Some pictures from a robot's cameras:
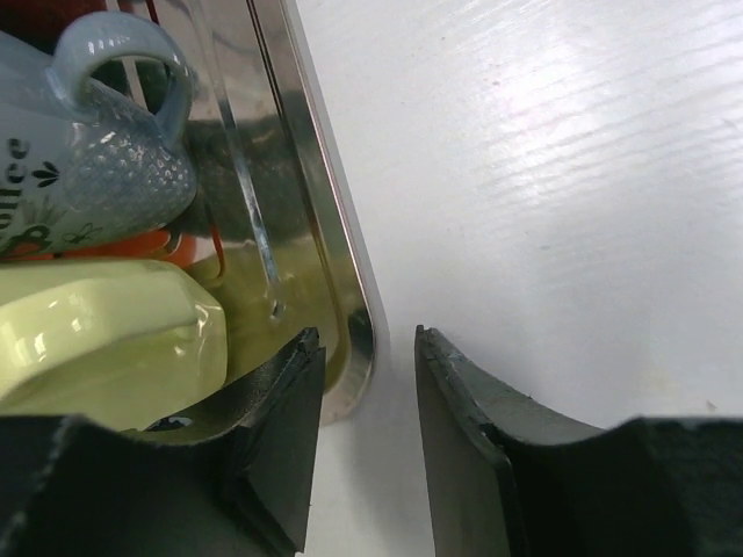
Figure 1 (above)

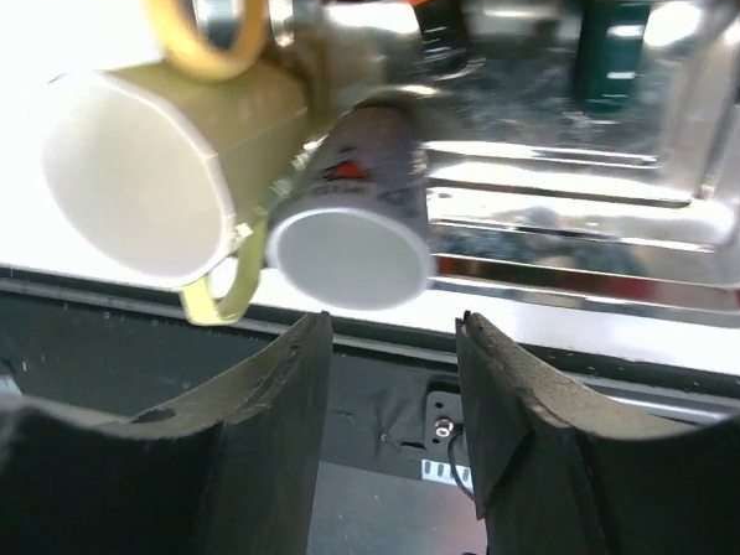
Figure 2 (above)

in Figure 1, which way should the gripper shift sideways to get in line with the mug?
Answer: left
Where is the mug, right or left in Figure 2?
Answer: left
